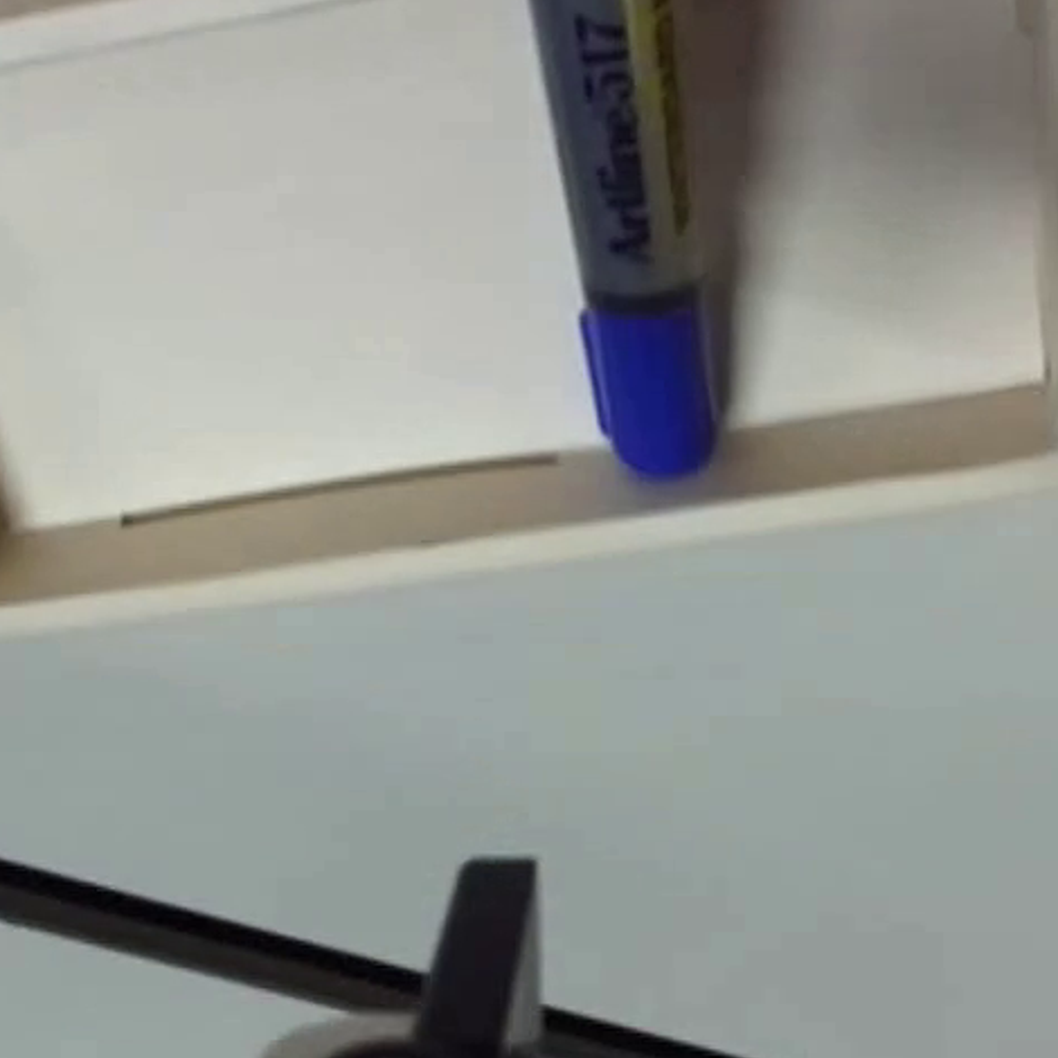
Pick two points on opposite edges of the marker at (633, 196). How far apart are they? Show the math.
True size ≈ 1.8 cm
Opposite edges: (566, 207), (691, 188)
Apparent size = √((691 - 566)² + (207 - 188)²) = 126 px
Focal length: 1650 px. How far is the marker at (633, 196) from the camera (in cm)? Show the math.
Distance from the camera = focal length × true size / apparent size = 1650 × 1.8 / 126 = 23.6 cm
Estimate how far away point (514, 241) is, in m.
0.254
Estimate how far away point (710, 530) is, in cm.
25.5
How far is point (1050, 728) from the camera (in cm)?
31.1
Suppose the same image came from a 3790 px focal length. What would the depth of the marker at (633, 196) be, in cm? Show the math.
Distance from the camera = focal length × true size / apparent size = 3790 × 1.8 / 126 = 54.1 cm
